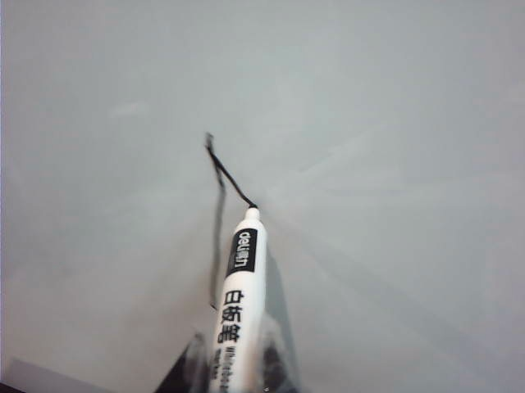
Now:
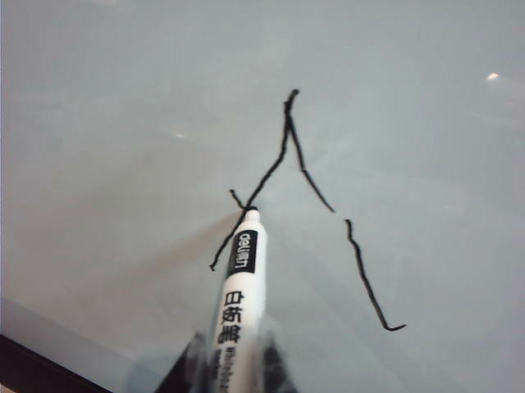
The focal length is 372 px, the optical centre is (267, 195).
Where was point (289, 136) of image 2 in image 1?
[222, 171]
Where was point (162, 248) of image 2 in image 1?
[172, 300]
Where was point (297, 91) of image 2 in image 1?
[212, 133]
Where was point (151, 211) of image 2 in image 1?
[152, 269]
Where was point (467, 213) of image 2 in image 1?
[386, 194]
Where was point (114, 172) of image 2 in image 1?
[116, 243]
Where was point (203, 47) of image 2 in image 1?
[137, 123]
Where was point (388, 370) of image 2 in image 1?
[401, 373]
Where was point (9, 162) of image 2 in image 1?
[47, 258]
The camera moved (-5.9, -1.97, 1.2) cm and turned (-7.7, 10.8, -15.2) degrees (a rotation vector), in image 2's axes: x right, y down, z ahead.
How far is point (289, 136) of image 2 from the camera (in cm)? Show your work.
Match in image 1: (222, 171)
Lens distortion: small
Corrected for the turn = (222, 171) rotated by (7.7, -10.8, 15.2) degrees = (163, 97)
Shift in x = 163 - 289 = -126 px
Pixels from centre = 163 - 267 = -104 px
Depth = (focal length * move right - pixels from centre * move ahead) / shift = (372 * (-5.9) - (-104) * 1.2) / (-126) = (-2194.8 - (-124.8)) / (-126) = -2070 / (-126) = 16.4 cm
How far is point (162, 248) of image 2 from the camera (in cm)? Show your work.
Match in image 1: (172, 300)
Lens distortion: small
Corrected for the turn = (172, 300) rotated by (7.7, -10.8, 15.2) degrees = (77, 215)
Shift in x = 77 - 162 = -85 px
Pixels from centre = 77 - 267 = -190 px
Depth = (focal length * move right - pixels from centre * move ahead) / shift = (372 * (-5.9) - (-190) * 1.2) / (-85) = (-2194.8 - (-228)) / (-85) = -1966.8 / (-85) = 23.1 cm
